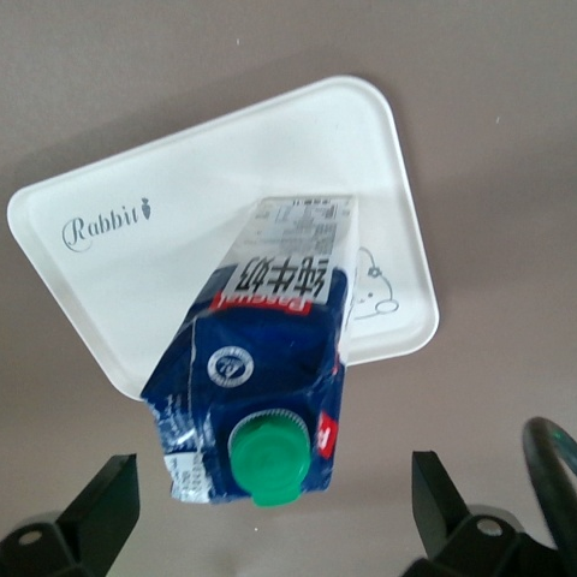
| range to the tray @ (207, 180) from gripper tips | 22.6 centimeters |
| the milk from gripper fingertips | 3.8 centimeters |
